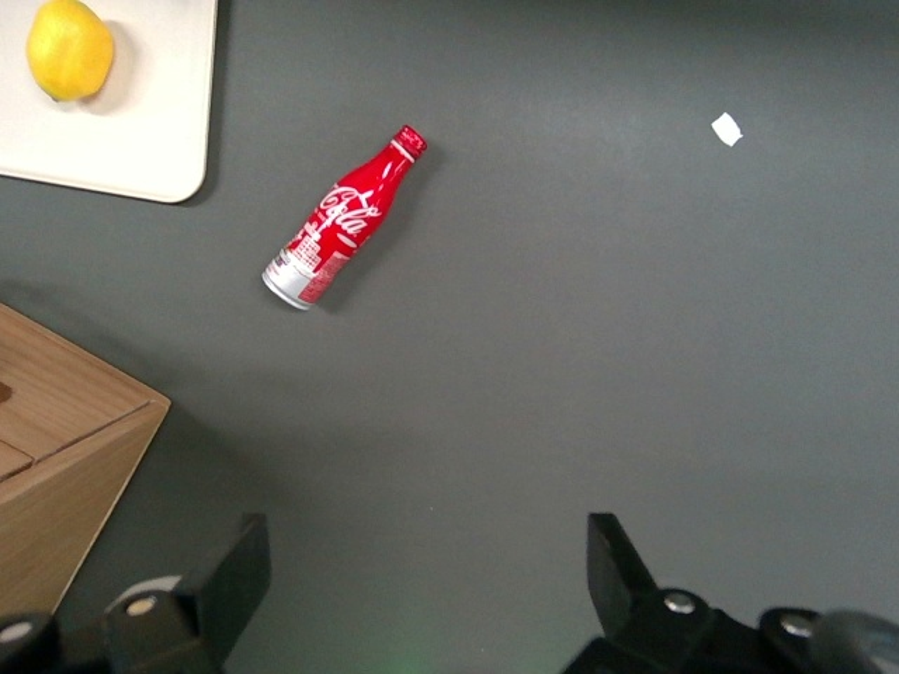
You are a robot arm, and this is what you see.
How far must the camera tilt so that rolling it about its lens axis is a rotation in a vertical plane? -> Approx. 79°
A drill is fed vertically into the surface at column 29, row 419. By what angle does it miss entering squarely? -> Approx. 90°
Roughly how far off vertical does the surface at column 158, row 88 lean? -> Approx. 89°
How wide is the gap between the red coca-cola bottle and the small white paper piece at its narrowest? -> Approx. 26.9 cm
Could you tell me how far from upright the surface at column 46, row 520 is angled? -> Approx. 1°
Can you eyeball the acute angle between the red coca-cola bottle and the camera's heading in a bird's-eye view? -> Approx. 42°
